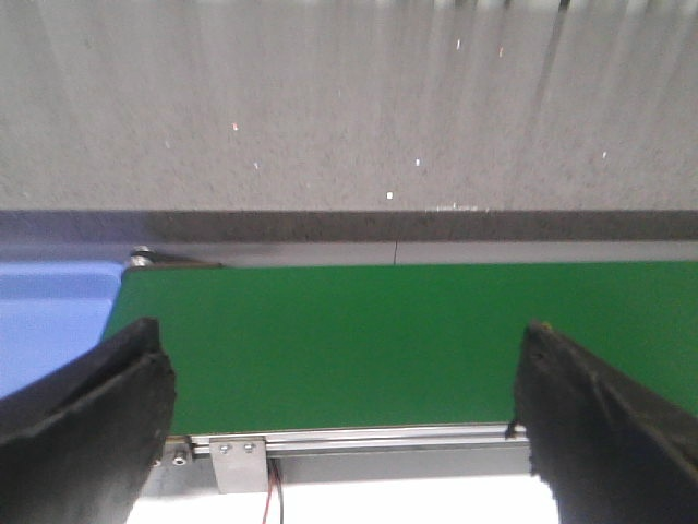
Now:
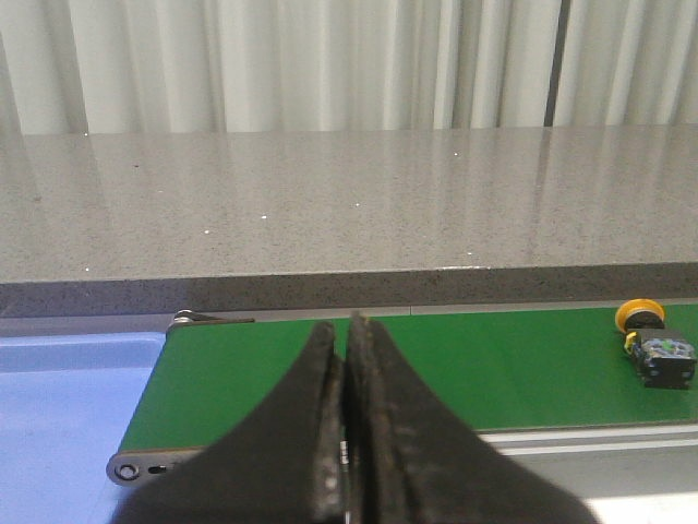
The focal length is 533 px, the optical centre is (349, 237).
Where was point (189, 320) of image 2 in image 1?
[146, 262]
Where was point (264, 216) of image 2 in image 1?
[235, 125]
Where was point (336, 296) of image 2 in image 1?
[314, 234]
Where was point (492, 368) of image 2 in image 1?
[482, 337]
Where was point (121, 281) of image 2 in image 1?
[66, 211]
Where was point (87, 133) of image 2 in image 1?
out of view
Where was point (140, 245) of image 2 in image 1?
[89, 160]
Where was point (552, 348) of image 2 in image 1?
[549, 313]
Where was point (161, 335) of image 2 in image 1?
[119, 271]
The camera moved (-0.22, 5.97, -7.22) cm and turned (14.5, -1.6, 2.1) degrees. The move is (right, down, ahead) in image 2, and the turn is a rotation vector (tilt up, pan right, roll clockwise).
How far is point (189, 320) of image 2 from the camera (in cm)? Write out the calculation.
In image 1: (146, 262)
Lens distortion: small
Corrected for the turn = (146, 262) rotated by (-14.5, 1.6, -2.1) degrees = (157, 408)
Shift in y = 408 - 320 = 88 px
Pixels from centre = 408 - 237 = 171 px
Depth = (focal length * move down - pixels from centre * move ahead) / shift = (533 * 5.97 - 171 * (-7.22)) / 88 = (3182.01 - (-1234.62)) / 88 = 4416.63 / 88 = 50.2 cm
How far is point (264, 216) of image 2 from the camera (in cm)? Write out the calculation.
In image 1: (235, 125)
Lens distortion: small
Corrected for the turn = (235, 125) rotated by (-14.5, 1.6, -2.1) degrees = (251, 266)
Shift in y = 266 - 216 = 50 px
Pixels from centre = 266 - 237 = 29 px
Depth = (focal length * move down - pixels from centre * move ahead) / shift = (533 * 5.97 - 29 * (-7.22)) / 50 = (3182.01 - (-209.38)) / 50 = 3391.39 / 50 = 67.8 cm
